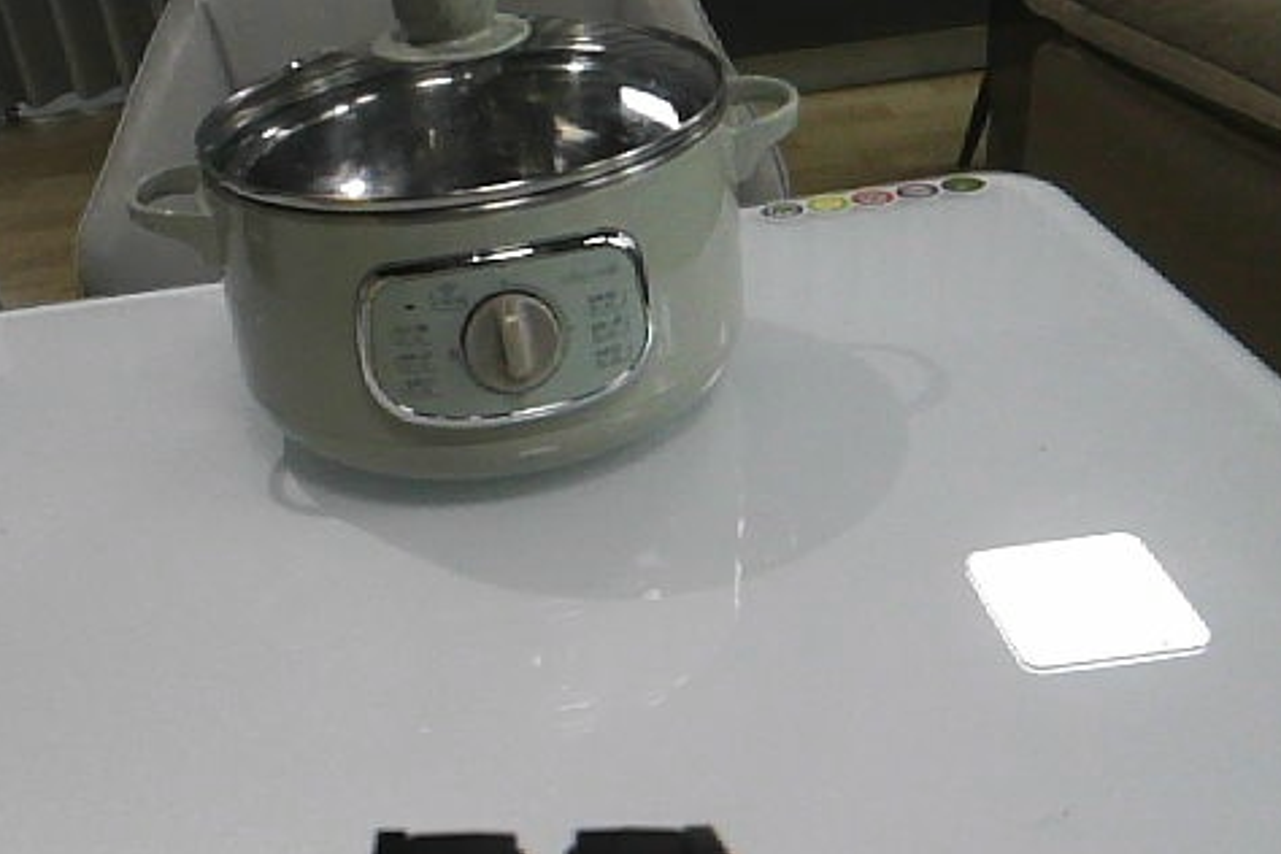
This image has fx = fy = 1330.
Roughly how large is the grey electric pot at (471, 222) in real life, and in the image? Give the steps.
Actual size: about 25.5 cm
Edges: (199, 139), (737, 328)
Size in pixels = sqrt((737 - 199)^2 + (328 - 139)^2) = 570 px
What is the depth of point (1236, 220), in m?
1.253
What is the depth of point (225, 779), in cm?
46.8
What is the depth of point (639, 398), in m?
0.568
